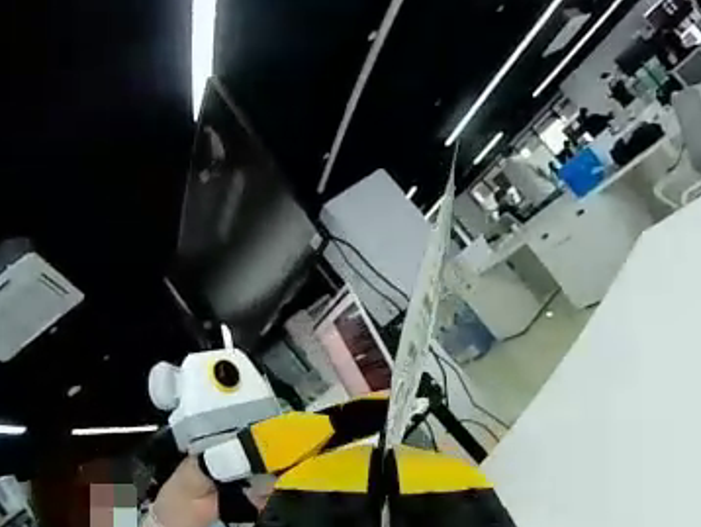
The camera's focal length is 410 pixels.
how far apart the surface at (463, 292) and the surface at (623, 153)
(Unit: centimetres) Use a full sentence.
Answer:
In the real scene, the surface at (463, 292) and the surface at (623, 153) are separated by 200 cm, point to point.
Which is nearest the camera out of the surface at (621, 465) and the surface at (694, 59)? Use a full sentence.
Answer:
Depth-wise, of the surface at (621, 465) and the surface at (694, 59), the nearer is the surface at (621, 465).
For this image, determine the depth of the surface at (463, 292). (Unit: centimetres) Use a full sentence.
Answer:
From the lens, the surface at (463, 292) is about 372 cm away.
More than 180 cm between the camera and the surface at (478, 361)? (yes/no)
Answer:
yes
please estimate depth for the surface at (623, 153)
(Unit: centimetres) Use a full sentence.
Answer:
The camera depth at the surface at (623, 153) is 208 cm.
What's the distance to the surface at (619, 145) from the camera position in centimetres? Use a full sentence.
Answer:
Looking through the camera, the surface at (619, 145) is about 208 cm away.
